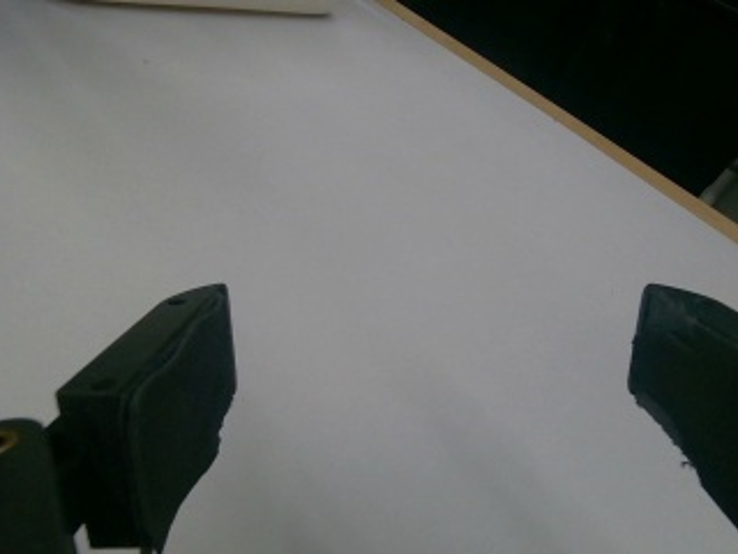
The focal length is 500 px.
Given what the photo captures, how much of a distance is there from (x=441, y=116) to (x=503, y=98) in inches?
3.91

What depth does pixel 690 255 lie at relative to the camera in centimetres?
32.3

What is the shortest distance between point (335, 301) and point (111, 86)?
0.591ft

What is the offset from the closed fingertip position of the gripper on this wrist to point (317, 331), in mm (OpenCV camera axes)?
(-33, 14, 80)

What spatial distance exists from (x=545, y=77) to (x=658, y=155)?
17.61 inches

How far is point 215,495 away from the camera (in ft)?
0.462

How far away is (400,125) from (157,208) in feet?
0.587

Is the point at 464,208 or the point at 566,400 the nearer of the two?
the point at 566,400

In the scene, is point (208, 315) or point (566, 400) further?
point (566, 400)

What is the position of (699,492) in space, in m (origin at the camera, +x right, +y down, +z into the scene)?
(0.127, 0.083, 0.186)

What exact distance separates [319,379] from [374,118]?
211mm

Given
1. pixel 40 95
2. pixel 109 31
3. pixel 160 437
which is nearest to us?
pixel 160 437

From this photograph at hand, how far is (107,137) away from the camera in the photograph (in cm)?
24.1

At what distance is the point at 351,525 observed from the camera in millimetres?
144

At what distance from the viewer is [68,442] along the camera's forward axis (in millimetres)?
63

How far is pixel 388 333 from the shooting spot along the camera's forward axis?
20.1 cm

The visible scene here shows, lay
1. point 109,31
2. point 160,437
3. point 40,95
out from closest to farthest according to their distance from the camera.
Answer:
point 160,437 → point 40,95 → point 109,31

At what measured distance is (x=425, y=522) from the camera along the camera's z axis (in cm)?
15.1

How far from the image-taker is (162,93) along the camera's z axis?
28.2cm

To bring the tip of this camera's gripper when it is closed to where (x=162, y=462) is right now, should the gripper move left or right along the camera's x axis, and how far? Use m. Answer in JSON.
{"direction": "left", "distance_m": 0.042}

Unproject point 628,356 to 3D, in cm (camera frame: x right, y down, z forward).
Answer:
(12.3, 3.8, 23.2)

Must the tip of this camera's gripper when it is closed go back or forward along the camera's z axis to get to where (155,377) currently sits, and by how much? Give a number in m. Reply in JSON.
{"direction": "back", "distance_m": 0.045}

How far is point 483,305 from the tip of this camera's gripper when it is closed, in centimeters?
12.4

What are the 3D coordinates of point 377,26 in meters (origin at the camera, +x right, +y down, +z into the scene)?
(0.008, -0.236, 0.470)

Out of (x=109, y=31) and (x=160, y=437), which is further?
(x=109, y=31)

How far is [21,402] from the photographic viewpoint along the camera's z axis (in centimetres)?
14.5

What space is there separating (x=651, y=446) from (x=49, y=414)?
21.2 cm
